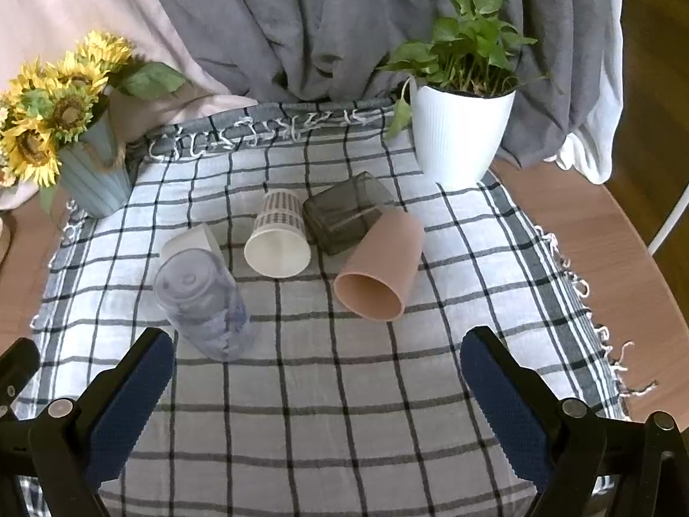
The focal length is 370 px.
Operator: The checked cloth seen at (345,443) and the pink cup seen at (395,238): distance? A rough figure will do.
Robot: Roughly 8 in.
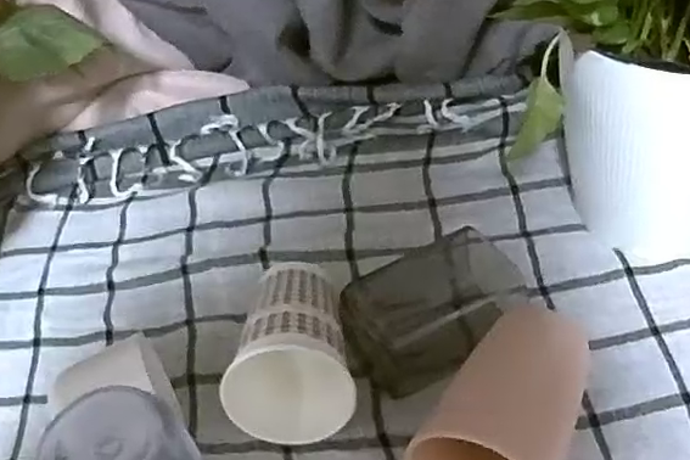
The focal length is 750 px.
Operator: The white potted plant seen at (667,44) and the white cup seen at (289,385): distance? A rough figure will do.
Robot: Roughly 12 in.
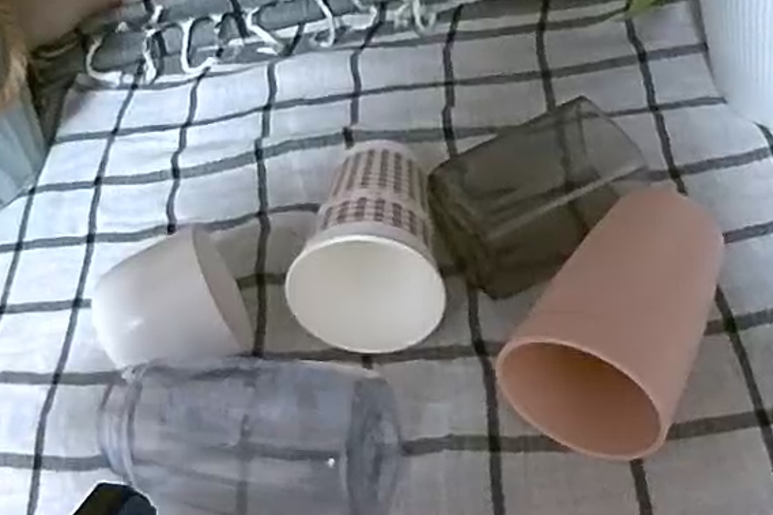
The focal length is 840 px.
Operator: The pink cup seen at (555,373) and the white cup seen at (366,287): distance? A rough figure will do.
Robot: Roughly 4 in.
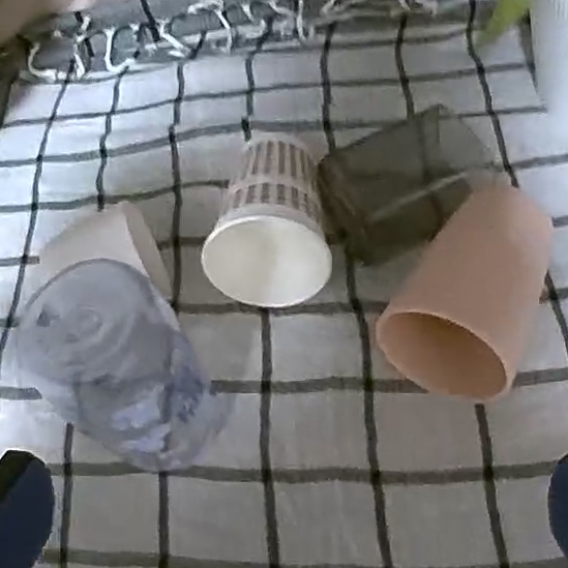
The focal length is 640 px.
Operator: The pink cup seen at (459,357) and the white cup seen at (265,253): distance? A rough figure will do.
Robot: Roughly 5 in.
